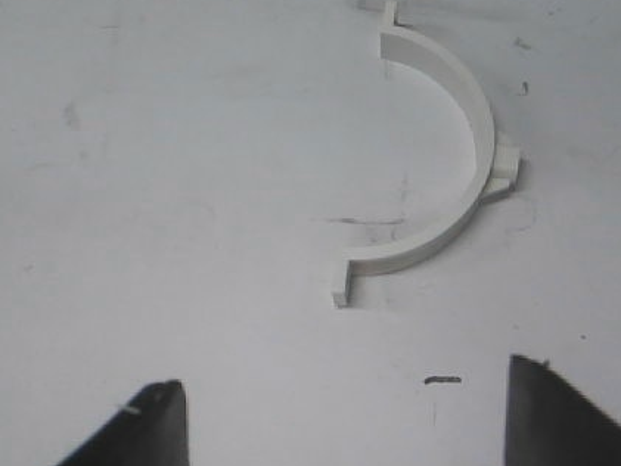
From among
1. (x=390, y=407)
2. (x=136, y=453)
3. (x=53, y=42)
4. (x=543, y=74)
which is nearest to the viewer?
(x=136, y=453)

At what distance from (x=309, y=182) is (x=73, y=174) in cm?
11.4

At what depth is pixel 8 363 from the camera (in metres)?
0.32

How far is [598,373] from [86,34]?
0.30 meters

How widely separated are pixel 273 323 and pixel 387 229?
6.7 centimetres

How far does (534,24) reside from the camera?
1.194 feet

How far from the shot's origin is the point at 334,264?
323mm

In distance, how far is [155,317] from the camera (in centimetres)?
32.3

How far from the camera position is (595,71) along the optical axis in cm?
35.0

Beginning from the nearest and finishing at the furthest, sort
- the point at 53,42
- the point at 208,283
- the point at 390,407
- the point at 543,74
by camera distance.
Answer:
the point at 390,407 < the point at 208,283 < the point at 543,74 < the point at 53,42

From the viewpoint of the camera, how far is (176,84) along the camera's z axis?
369mm

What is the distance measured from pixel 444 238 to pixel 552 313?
0.06 m

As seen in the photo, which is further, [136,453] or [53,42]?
[53,42]

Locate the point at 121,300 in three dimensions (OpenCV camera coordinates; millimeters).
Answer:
(-84, 30, 328)

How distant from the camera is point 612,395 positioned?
29.3 centimetres

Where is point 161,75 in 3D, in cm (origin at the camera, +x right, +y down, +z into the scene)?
(-7.5, -7.9, 37.1)

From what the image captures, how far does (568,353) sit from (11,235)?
0.836 ft

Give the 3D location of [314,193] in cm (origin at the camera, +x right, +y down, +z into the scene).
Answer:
(0.2, -1.8, 34.0)

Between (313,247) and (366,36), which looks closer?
(313,247)

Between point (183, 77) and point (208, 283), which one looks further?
point (183, 77)

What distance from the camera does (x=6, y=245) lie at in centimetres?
34.2

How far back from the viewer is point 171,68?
37.2 centimetres

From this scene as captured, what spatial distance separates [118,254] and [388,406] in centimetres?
14.0
